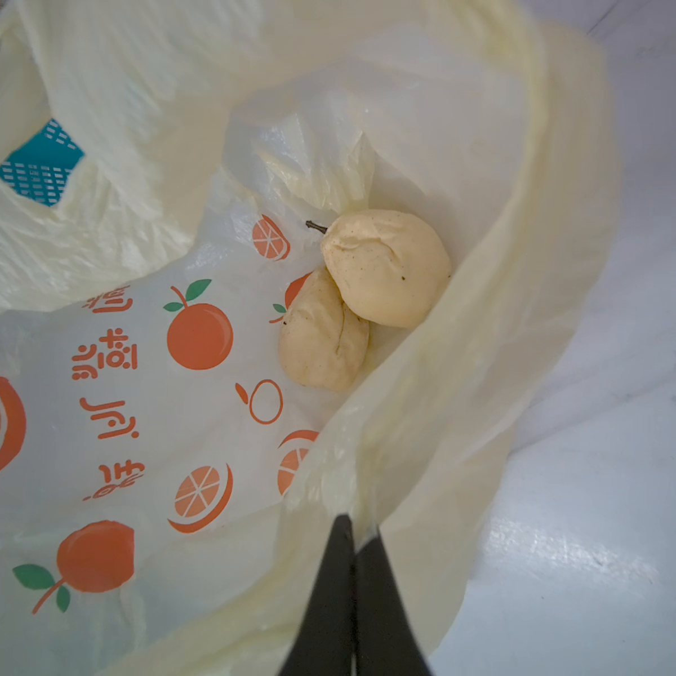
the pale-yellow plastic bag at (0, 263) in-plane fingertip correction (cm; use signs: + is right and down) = [-12.0, -4.8]
